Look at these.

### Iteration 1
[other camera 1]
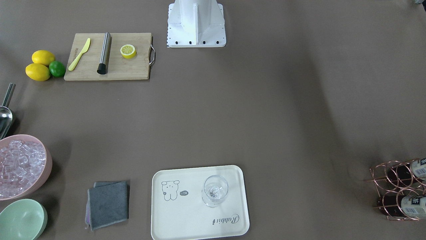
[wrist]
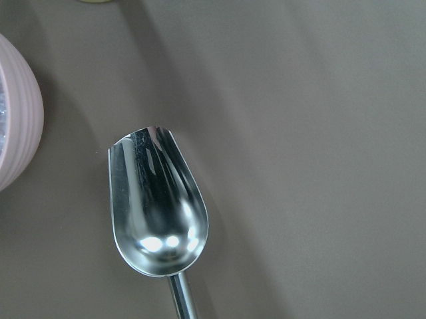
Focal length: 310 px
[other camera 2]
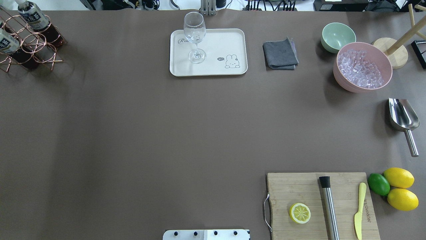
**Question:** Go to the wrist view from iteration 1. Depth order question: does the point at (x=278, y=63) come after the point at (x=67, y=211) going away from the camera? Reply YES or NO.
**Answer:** NO.


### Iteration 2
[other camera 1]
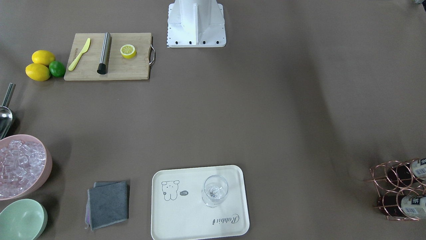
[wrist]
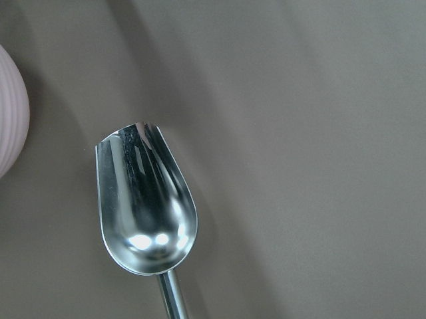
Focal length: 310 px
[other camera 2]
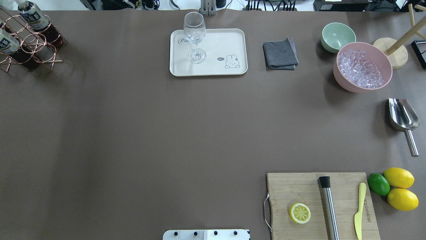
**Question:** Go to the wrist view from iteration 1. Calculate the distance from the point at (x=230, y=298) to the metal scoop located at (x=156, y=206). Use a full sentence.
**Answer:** Measured in 3D, the distance from the point at (x=230, y=298) to the metal scoop located at (x=156, y=206) is 13 cm.

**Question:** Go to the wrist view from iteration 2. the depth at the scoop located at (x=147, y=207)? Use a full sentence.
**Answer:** Seen from the camera, the scoop located at (x=147, y=207) lies at a depth of 30 cm.

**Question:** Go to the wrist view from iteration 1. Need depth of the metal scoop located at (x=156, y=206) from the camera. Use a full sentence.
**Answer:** The depth at the metal scoop located at (x=156, y=206) is 31 cm.

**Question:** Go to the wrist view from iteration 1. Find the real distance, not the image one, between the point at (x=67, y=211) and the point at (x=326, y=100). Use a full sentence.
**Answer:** The point at (x=67, y=211) and the point at (x=326, y=100) are 30 cm apart.

